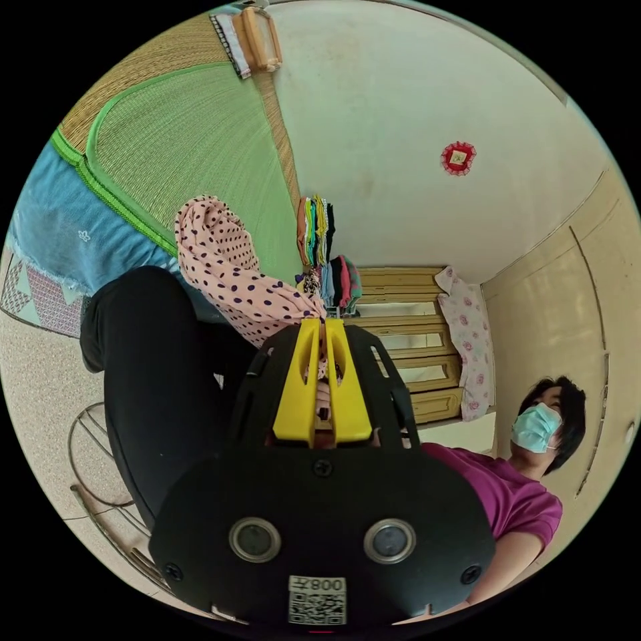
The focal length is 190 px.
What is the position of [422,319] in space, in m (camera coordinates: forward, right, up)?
(2.584, 1.469, 0.102)

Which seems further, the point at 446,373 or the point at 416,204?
the point at 446,373

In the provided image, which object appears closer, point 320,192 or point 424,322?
point 320,192

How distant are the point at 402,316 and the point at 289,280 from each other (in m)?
1.96

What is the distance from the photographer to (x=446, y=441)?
202.1cm

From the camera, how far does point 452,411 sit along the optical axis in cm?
220.5

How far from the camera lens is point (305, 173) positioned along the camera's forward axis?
130.2 cm

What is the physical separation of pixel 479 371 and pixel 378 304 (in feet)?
6.03

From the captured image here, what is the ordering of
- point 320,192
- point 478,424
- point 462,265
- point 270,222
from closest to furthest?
point 270,222, point 320,192, point 478,424, point 462,265

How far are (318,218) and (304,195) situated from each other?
40.3 cm

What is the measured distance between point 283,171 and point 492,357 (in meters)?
4.26

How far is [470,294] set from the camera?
8.339 ft

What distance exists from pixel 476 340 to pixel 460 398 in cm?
89.7

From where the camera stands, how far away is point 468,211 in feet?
4.98

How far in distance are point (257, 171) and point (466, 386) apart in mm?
3164

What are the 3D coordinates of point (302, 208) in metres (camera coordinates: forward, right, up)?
(1.456, -0.193, 1.031)

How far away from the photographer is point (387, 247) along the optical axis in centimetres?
235.7

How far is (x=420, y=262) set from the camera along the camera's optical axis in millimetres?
2645

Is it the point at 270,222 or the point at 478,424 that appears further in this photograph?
the point at 478,424

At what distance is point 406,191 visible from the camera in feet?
4.76

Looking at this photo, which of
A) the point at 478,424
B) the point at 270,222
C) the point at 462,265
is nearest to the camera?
the point at 270,222

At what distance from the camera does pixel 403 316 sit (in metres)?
2.61

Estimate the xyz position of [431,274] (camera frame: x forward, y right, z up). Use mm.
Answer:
(2687, 1731, 843)
